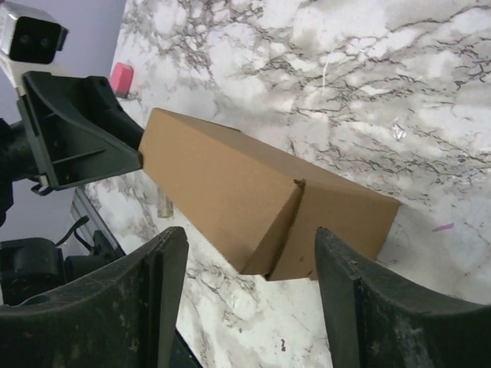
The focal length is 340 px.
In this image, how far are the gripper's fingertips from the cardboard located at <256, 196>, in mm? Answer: 24 millimeters
